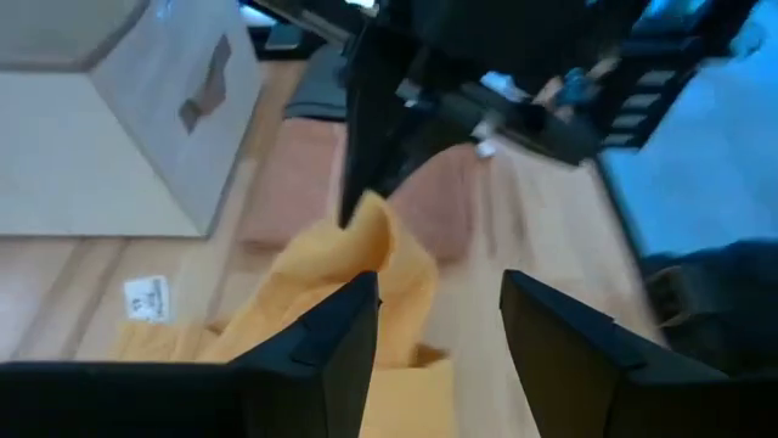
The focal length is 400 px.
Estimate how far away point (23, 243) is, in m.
0.415
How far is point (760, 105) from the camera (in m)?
1.675
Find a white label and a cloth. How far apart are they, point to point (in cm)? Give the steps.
White label: pixel (147, 292), depth: about 38.0 cm
Cloth: pixel (296, 194), depth: about 43.2 cm
Difference across the image: about 16.6 cm
Depth difference = 43.2 - 38.0 = 5.2 cm
Distance = sqrt(difference across the image^2 + depth difference^2) = sqrt(16.6^2 + 5.2^2) = 17.4 cm
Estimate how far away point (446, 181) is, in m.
0.444
